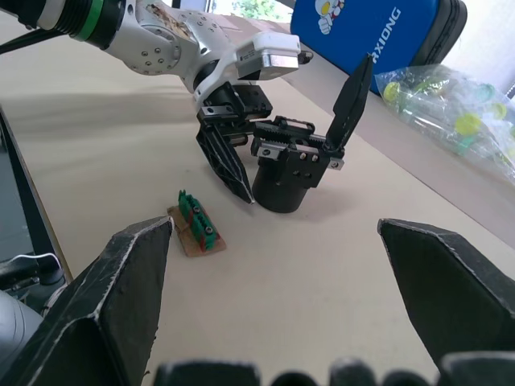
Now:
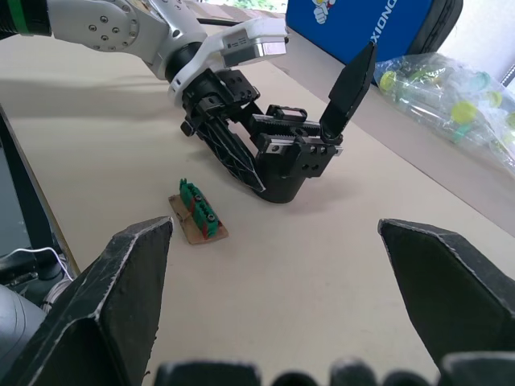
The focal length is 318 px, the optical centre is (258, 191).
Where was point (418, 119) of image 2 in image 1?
[421, 130]
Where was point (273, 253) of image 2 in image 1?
[271, 267]
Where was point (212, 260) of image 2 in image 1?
[209, 273]
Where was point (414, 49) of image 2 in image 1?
[417, 60]
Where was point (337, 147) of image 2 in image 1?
[338, 160]
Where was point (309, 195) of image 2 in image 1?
[310, 207]
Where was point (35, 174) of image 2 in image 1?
[34, 183]
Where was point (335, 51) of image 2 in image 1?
[339, 61]
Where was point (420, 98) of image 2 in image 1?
[424, 109]
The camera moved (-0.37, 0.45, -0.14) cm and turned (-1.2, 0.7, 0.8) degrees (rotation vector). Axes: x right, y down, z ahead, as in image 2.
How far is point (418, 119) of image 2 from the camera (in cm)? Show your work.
In image 1: (421, 130)
Lens distortion: small
Without the rotation = (421, 130) rotated by (1.2, -0.7, -0.8) degrees = (416, 121)
Disparity in x = 416 − 418 = -2 px, too small to triangulate
Depth by eye ≈ 53.3 cm
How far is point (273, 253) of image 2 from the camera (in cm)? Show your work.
In image 1: (271, 267)
Lens distortion: small
Without the rotation = (271, 267) rotated by (1.2, -0.7, -0.8) degrees = (268, 260)
Disparity in y = 260 − 253 = 7 px, too small to triangulate
Depth by eye ≈ 23.3 cm
